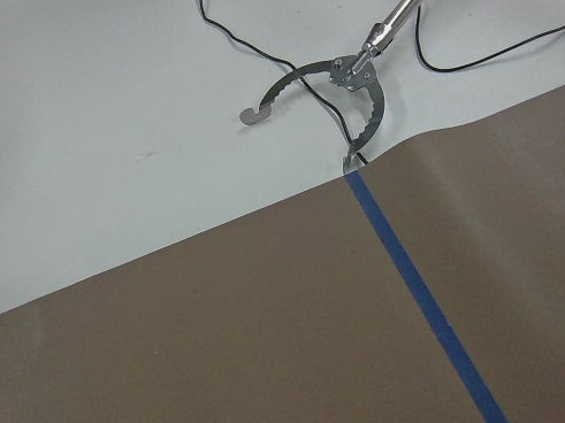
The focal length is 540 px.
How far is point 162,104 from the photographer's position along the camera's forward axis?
612 millimetres

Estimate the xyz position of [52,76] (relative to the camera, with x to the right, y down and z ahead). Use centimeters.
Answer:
(-28.6, -16.8, 67.5)

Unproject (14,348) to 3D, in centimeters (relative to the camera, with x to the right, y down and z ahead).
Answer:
(-17.4, 8.9, 35.0)

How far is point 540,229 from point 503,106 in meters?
0.235

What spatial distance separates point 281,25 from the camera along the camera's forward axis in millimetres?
656

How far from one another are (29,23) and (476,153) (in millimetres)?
654

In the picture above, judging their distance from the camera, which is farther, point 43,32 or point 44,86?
point 43,32

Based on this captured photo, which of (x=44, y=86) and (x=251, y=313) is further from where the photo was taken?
(x=44, y=86)

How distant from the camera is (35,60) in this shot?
69.9 cm

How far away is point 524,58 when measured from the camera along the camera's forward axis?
1.834 feet

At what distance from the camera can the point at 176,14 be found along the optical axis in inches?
27.79

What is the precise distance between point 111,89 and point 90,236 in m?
0.209

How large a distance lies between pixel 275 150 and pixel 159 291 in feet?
0.766

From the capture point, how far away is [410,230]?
34.5cm

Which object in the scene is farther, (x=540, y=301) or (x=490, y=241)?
(x=490, y=241)

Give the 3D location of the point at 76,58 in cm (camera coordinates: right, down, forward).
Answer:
(-26.1, -19.5, 68.8)

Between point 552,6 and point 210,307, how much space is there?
52.0 cm

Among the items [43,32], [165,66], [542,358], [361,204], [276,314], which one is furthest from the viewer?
[43,32]

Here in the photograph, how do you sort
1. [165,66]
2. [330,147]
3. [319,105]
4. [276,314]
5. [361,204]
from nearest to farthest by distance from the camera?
[276,314] < [361,204] < [330,147] < [319,105] < [165,66]

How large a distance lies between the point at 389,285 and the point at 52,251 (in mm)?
345

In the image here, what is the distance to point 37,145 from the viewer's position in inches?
23.87

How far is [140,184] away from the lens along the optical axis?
54.8 centimetres

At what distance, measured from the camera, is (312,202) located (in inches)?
14.61
